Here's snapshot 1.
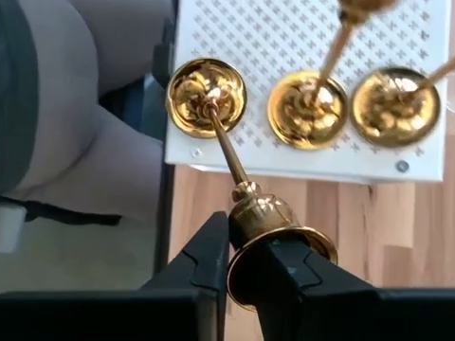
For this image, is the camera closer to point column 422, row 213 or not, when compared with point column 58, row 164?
Yes
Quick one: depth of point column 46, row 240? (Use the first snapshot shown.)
Point column 46, row 240 sits 1.329 m from the camera.
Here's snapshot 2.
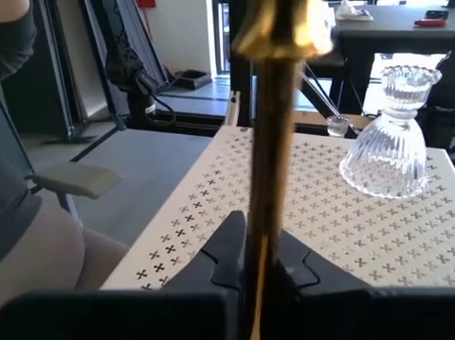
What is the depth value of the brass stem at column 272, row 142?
The brass stem at column 272, row 142 is at a depth of 0.063 m.
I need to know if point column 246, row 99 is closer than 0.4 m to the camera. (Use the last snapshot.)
No
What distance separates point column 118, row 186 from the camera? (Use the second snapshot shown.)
The depth at point column 118, row 186 is 1.942 m.
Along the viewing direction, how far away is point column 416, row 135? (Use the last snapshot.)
Point column 416, row 135 lies at roughly 0.242 m from the camera.
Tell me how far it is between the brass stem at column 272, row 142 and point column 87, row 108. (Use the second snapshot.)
The segment joining the brass stem at column 272, row 142 and point column 87, row 108 has a length of 3.094 m.
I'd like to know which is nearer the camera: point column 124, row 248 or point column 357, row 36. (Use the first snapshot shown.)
Comparing how far point column 124, row 248 and point column 357, row 36 are from the camera, the nearer is point column 357, row 36.
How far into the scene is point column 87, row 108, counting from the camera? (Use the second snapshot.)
The camera is separated from point column 87, row 108 by 2.814 m.
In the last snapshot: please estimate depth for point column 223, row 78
The distance from the camera to point column 223, row 78 comes out to 3.534 m.
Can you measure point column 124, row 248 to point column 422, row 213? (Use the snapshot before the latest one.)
The real-world distance between point column 124, row 248 and point column 422, row 213 is approximately 1.144 m.
